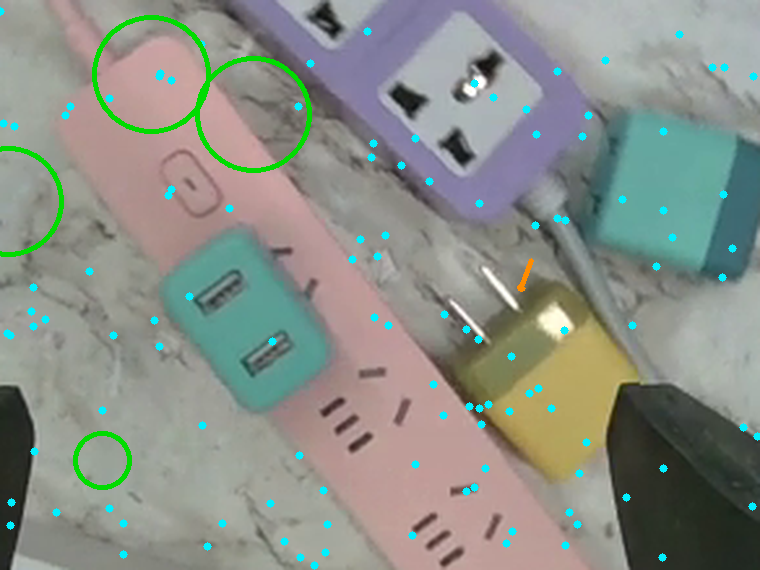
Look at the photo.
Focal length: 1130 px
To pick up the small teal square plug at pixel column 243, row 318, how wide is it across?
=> Around 2.7 centimetres.
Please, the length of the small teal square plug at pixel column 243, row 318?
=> Around 3.9 centimetres.
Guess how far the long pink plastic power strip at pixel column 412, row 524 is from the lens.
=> Around 31.6 centimetres.
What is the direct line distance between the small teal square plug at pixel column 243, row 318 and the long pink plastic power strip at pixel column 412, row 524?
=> Around 8.9 centimetres.
